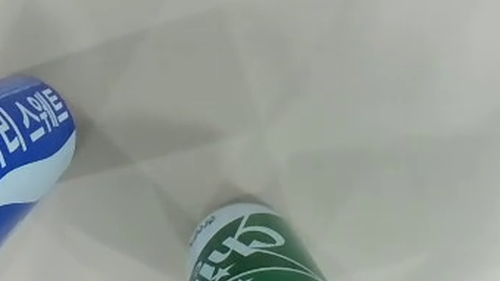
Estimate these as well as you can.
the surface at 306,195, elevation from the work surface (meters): 0.00
